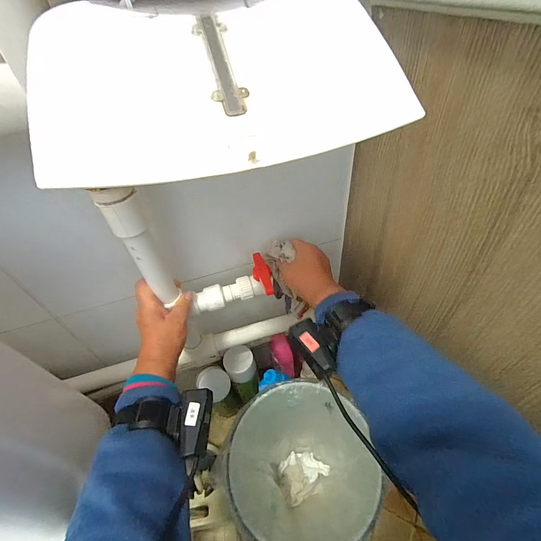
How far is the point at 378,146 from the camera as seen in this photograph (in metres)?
0.38

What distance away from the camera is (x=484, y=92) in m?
0.23

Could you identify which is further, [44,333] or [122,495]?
[44,333]

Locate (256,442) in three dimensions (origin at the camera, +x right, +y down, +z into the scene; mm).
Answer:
(-23, 303, 522)

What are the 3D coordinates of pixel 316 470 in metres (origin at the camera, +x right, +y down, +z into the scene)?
(0.097, 0.420, 0.622)

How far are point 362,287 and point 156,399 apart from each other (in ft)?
1.24

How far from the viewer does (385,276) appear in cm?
44.8

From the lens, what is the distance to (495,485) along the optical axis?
0.643 feet

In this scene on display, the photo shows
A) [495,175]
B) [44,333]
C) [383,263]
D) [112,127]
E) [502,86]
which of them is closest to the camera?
[112,127]

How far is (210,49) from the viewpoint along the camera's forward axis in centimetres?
18.8

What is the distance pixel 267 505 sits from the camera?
47.7 cm

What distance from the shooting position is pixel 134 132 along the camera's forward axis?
0.16 meters

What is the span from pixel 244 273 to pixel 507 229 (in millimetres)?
385

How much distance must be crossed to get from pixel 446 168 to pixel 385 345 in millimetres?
184

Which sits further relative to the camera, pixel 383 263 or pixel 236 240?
pixel 236 240

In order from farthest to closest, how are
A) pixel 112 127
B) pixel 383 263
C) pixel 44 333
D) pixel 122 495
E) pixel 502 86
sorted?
pixel 44 333
pixel 383 263
pixel 122 495
pixel 502 86
pixel 112 127

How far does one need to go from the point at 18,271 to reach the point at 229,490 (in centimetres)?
45.3

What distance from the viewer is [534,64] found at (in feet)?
0.62

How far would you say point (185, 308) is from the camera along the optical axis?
0.43 metres

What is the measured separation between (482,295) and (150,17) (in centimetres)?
35.2

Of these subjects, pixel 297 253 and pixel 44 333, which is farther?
pixel 44 333

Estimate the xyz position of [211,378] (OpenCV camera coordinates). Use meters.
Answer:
(-0.116, 0.214, 0.586)

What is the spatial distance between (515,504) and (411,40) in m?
0.38
